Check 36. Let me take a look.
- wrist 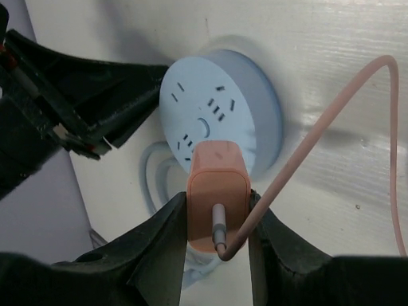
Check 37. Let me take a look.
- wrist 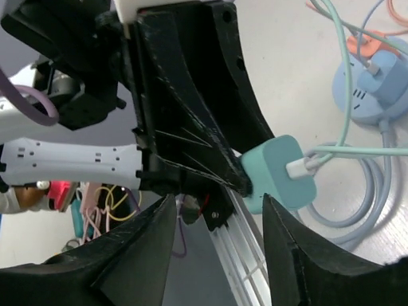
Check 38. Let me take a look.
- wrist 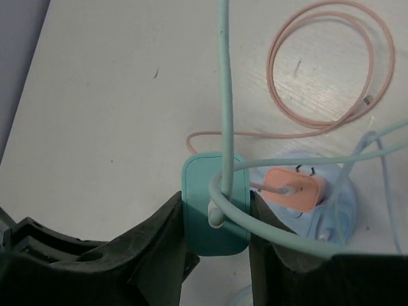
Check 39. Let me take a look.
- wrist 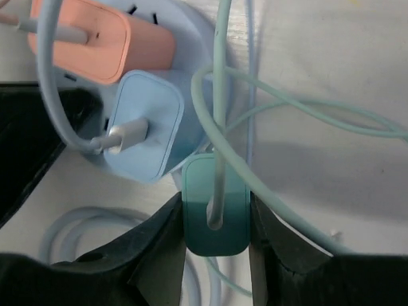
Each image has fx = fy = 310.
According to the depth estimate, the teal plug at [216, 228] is 5.0 inches from the camera.
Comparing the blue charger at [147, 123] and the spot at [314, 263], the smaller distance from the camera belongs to the spot at [314, 263].
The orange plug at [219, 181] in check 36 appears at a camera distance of 5.1 inches.
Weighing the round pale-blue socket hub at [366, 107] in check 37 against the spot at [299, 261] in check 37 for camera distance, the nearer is the spot at [299, 261] in check 37.
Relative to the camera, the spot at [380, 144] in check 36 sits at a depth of 6.4 inches.
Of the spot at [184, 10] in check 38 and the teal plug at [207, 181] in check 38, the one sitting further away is the spot at [184, 10] in check 38.
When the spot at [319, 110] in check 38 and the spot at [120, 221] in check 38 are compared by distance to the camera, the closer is the spot at [319, 110] in check 38.
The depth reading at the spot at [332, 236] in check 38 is 10.4 inches.
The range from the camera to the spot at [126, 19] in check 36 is 11.8 inches.
